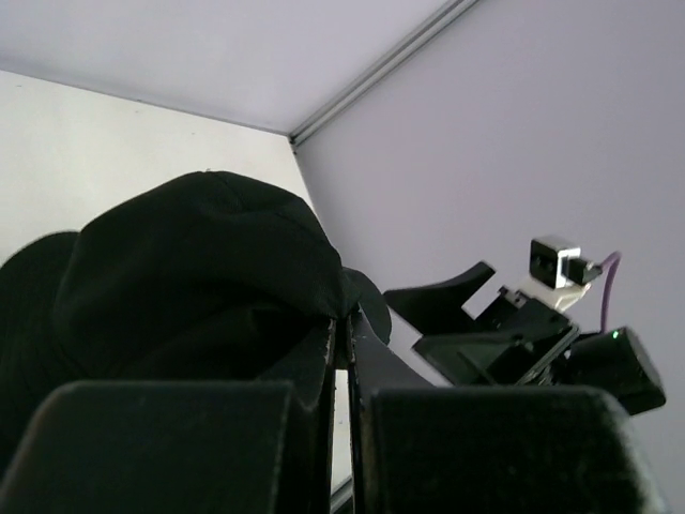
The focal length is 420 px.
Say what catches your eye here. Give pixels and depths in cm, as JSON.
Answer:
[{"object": "black hat", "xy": [193, 268], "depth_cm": 13.3}]

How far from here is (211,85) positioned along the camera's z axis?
73.8 centimetres

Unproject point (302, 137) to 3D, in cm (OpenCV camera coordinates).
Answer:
(-10.6, -29.8, 101.4)

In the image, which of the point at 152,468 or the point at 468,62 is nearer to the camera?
the point at 152,468

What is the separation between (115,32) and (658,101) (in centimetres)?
79.8

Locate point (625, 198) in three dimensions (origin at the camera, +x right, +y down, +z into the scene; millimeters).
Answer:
(450, -99, 667)

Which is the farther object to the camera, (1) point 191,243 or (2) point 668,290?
(2) point 668,290

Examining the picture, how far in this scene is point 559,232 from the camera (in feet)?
2.385

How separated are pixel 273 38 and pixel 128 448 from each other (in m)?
0.767

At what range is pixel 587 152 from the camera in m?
0.692

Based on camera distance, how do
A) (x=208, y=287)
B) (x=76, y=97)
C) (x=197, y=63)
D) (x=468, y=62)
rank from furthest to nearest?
(x=468, y=62), (x=197, y=63), (x=76, y=97), (x=208, y=287)

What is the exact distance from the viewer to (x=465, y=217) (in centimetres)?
82.0

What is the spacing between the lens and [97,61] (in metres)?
0.595

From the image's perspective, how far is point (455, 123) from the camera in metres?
0.815

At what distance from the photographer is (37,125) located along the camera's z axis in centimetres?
54.8

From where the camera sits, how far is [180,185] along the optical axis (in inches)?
5.93

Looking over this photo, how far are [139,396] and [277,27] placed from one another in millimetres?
748

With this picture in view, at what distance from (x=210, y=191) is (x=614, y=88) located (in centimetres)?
74.6
